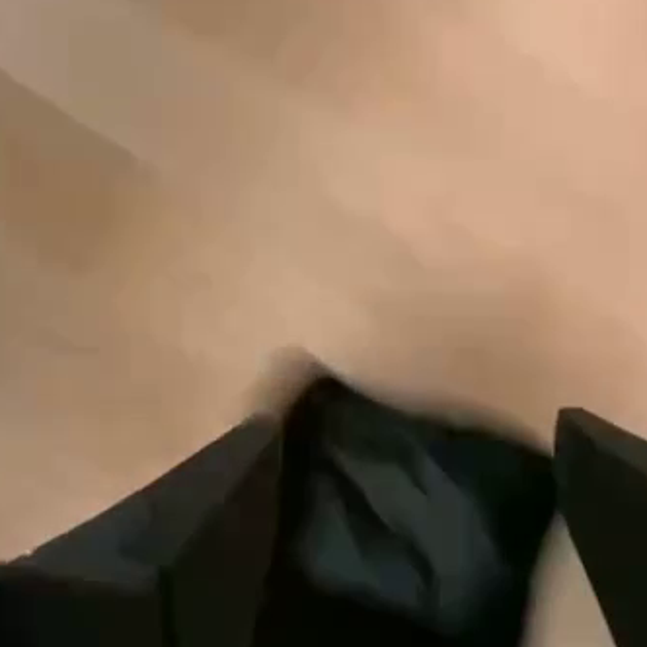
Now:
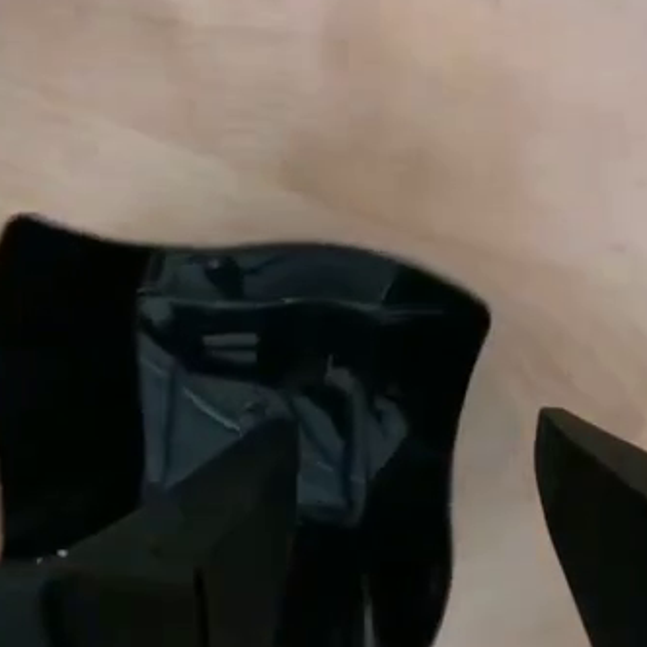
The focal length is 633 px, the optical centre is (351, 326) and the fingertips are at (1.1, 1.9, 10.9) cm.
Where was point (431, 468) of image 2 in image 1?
[513, 589]
